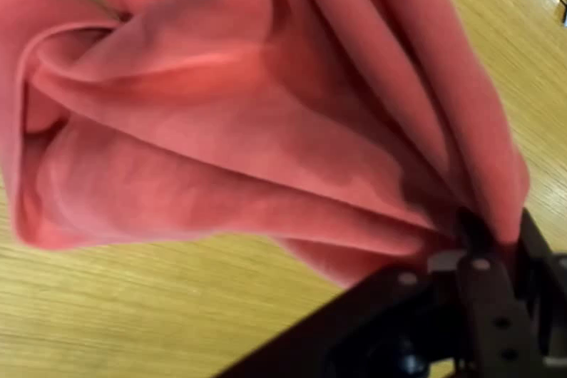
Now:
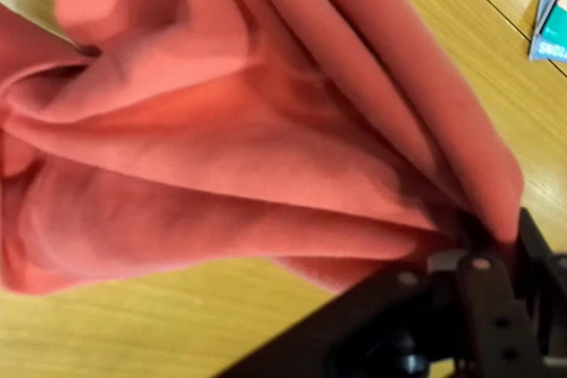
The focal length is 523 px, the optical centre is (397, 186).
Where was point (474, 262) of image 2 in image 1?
on the gripper
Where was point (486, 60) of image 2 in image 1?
[517, 25]
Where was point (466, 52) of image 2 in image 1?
[495, 15]
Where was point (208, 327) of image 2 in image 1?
[206, 321]
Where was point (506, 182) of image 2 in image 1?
moved
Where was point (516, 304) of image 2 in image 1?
on the gripper
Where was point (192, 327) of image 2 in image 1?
[189, 321]
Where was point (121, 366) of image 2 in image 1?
[110, 363]
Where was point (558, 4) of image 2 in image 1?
out of view
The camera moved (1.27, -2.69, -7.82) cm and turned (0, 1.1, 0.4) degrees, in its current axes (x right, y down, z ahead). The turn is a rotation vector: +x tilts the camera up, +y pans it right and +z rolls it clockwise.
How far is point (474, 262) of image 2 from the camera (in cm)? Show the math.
Same point in image 1: it moves with the camera, so can't triangulate
Depth ≈ 12.9 cm
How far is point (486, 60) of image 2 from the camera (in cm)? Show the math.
Same point in image 1: (517, 25)
Lens distortion: small
Without the rotation = (517, 25) rotated by (0, -1.1, -0.4) degrees = (505, 25)
Parallax in y = 25 - 60 = -35 px
Pixels from centre = 25 - 186 = -161 px
Depth = (focal length × move down - pixels from centre × move ahead) / parallax = (523 × (-2.69) - (-161) × (-7.82)) / (-35) = (-1406.87 - 1259.02) / (-35) = -2665.89 / (-35) = 76.2 cm
